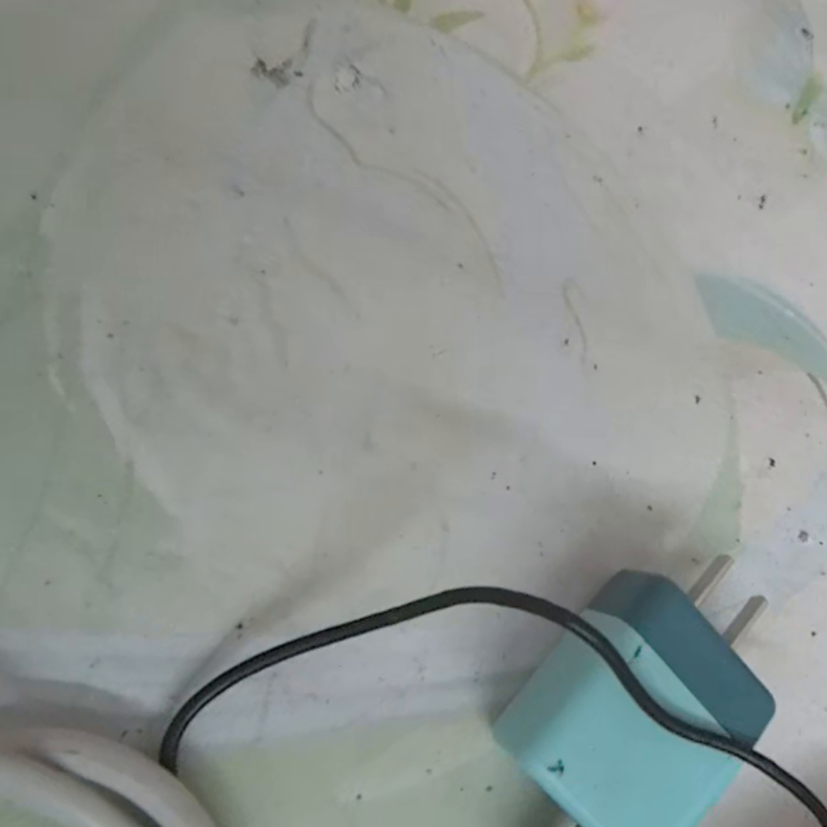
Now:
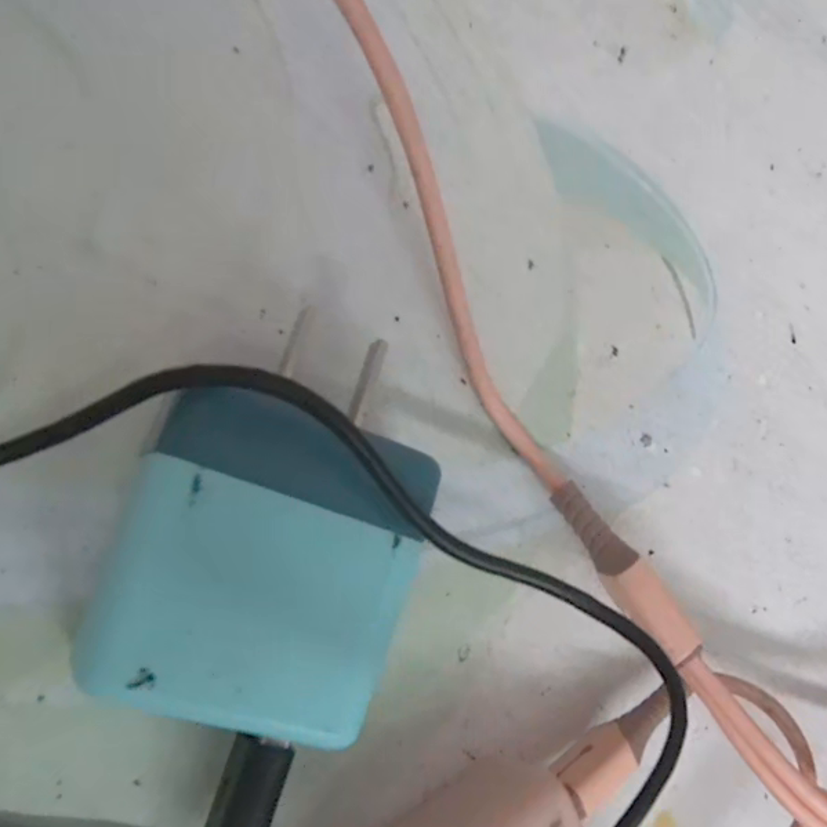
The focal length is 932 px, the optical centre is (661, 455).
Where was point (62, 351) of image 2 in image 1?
[356, 528]
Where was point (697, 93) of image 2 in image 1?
out of view
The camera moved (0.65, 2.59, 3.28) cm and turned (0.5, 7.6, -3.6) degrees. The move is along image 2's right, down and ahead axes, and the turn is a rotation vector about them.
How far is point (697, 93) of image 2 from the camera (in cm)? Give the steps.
Same point in image 1: out of view, so can't triangulate
Estimated depth ≈ 21.9 cm
